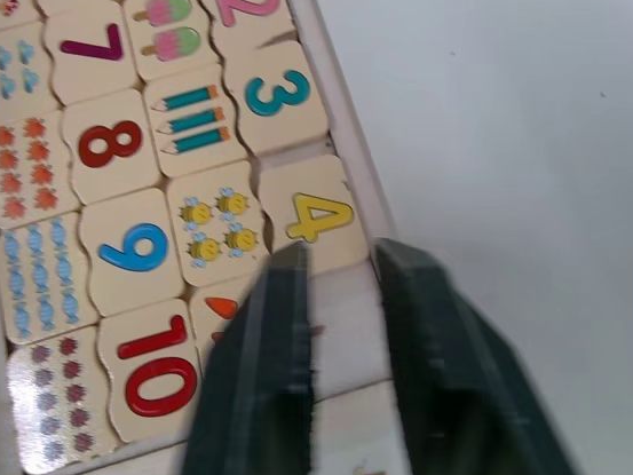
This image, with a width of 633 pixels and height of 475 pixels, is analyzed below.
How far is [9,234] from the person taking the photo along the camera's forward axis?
0.453ft

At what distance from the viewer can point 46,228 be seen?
138 millimetres

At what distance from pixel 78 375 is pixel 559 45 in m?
0.188

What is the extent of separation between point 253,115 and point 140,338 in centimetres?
7.7

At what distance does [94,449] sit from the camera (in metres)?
0.127

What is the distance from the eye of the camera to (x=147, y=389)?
12.9 cm

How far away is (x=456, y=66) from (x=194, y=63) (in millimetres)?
88

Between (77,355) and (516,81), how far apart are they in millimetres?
164

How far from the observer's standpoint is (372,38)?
15.3 centimetres

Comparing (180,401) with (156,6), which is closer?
(180,401)

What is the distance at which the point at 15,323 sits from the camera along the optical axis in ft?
0.437

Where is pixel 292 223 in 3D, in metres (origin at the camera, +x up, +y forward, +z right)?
(0.004, 0.139, -0.007)

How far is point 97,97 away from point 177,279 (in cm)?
6.8

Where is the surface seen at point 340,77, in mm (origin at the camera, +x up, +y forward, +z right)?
(53, 150, 8)

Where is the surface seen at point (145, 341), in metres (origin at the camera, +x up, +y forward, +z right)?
(-0.031, 0.132, -0.050)

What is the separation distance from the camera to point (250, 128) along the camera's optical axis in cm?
14.4

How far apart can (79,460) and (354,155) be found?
0.400 feet

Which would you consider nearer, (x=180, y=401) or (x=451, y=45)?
(x=180, y=401)

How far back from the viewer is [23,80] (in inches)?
5.82

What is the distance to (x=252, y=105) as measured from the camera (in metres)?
0.145
